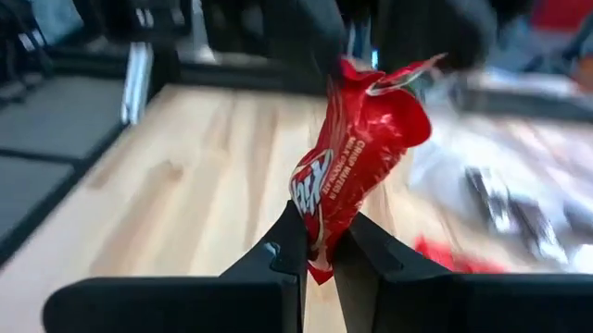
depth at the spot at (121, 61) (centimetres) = 49.9
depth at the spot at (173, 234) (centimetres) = 26.6
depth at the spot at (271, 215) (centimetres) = 29.2
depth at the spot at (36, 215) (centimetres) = 27.1
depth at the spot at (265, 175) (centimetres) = 33.7
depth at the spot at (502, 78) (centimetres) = 58.8
